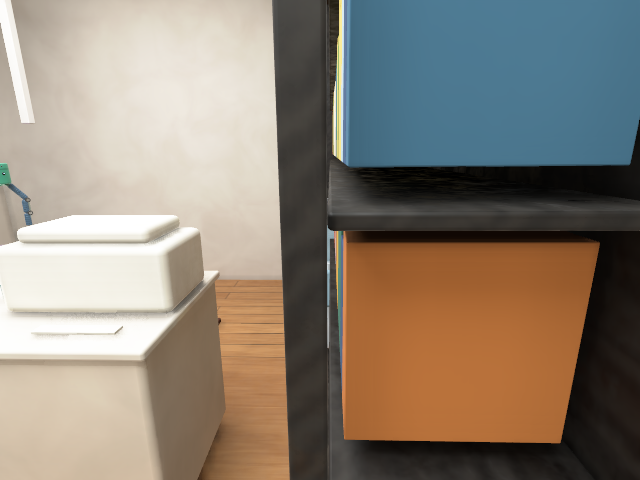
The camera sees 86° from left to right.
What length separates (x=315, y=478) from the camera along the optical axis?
1.162ft

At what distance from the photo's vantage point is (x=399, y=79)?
0.318 metres

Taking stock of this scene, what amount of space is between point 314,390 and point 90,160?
356.9 cm

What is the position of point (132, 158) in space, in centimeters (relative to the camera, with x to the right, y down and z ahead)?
(-168.0, -73.0, 309.8)

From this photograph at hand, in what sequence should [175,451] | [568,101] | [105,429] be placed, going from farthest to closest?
[175,451] > [105,429] > [568,101]

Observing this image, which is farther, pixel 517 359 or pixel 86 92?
pixel 86 92

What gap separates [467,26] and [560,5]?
0.080 m

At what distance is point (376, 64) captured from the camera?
31.5cm

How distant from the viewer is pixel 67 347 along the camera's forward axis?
868 mm

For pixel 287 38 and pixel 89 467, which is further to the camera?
pixel 89 467

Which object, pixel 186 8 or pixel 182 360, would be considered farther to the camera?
pixel 186 8

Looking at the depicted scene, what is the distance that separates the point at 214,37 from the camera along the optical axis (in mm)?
2838

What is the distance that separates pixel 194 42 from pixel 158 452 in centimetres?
297.5

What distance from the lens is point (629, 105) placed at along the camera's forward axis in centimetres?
31.7

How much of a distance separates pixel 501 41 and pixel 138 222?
3.541ft

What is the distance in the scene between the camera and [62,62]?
2918mm

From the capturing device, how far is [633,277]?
0.374m

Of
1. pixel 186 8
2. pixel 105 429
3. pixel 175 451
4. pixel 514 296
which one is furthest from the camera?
pixel 186 8

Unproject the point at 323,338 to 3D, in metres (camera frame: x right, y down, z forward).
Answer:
(0.003, 0.090, 0.315)

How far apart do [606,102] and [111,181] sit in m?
3.592

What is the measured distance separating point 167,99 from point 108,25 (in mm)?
713

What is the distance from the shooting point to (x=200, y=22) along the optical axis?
9.232ft

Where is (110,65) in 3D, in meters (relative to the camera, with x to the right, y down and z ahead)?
(-1.765, -1.470, 2.913)
